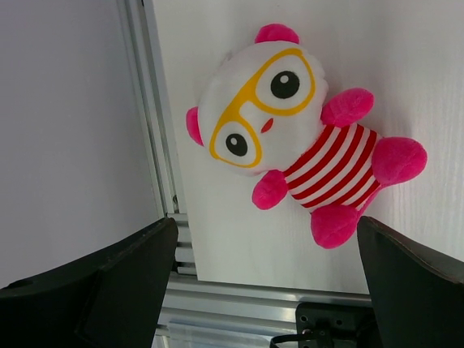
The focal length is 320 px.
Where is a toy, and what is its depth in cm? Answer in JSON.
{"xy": [260, 119], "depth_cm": 23.9}
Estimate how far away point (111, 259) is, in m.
0.094
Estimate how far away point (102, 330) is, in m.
0.084
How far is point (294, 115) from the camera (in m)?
0.238
